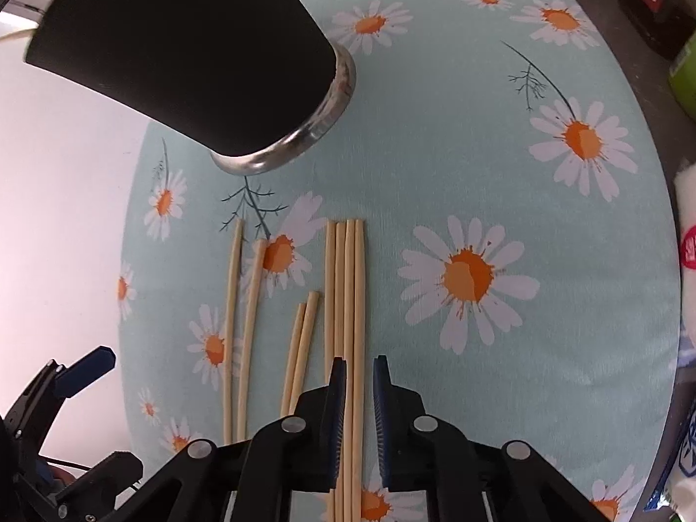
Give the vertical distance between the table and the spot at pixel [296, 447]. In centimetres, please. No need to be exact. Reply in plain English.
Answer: It's 7 centimeters up.
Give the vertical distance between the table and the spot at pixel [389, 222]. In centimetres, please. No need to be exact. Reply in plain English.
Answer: It's 0 centimeters up.
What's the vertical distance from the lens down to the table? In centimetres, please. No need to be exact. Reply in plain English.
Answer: The camera is at 14 centimeters.
